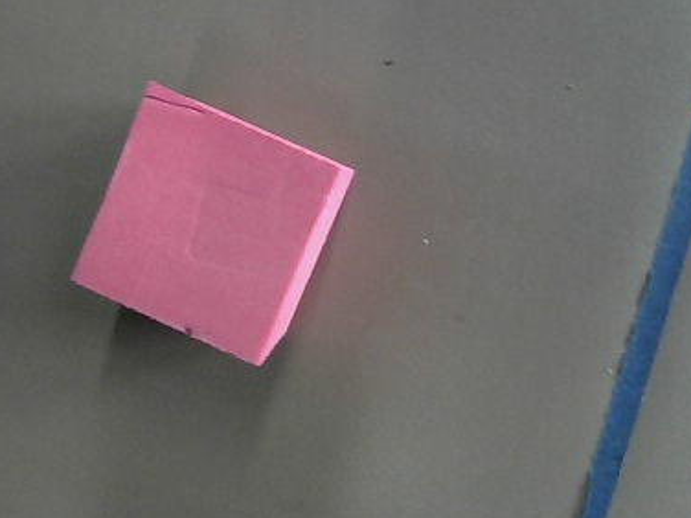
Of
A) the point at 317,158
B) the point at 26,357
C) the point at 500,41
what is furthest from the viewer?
the point at 26,357

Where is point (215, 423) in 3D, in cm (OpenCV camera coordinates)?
(-4.6, 5.9, 30.5)

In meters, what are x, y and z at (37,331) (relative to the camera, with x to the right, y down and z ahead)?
(-0.112, 0.026, 0.308)

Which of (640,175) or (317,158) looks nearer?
(317,158)

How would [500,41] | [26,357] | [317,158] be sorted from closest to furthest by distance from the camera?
[317,158]
[500,41]
[26,357]

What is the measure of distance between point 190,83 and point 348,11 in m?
0.060

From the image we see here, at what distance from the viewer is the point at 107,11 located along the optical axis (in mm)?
297

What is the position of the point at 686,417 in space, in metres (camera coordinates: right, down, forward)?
(0.116, 0.054, 0.293)

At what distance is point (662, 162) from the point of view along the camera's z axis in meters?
0.287

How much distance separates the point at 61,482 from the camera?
0.311 metres

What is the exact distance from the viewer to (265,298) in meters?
0.239

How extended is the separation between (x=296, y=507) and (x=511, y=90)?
0.540ft

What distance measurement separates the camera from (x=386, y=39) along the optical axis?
29.0cm

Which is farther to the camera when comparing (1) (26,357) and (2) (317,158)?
(1) (26,357)

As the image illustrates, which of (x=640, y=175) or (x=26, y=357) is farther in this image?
(x=26, y=357)

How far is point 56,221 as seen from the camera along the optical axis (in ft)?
0.998

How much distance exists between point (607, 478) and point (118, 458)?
0.173 meters

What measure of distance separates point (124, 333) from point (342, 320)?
79mm

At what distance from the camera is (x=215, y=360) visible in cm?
30.3

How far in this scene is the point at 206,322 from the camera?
0.241m

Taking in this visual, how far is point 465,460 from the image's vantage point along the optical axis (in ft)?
0.982

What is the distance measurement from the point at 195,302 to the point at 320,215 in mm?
43

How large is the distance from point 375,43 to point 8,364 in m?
0.176
